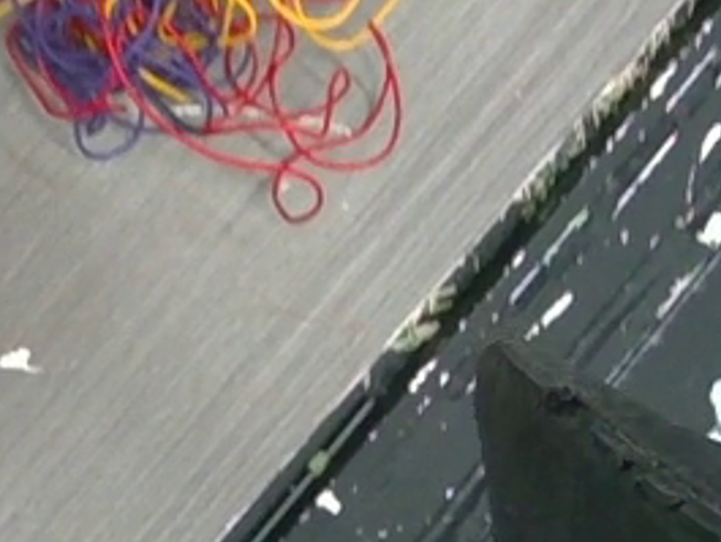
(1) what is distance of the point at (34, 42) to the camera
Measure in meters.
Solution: The point at (34, 42) sits about 0.364m away.
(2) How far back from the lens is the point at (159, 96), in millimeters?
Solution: 401mm, roughly.
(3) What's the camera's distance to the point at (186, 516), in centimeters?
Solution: Depth: 42.8cm.
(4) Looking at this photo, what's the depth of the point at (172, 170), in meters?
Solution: The depth is 0.413m.
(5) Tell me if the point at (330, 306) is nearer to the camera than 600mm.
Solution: yes
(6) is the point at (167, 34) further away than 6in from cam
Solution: yes
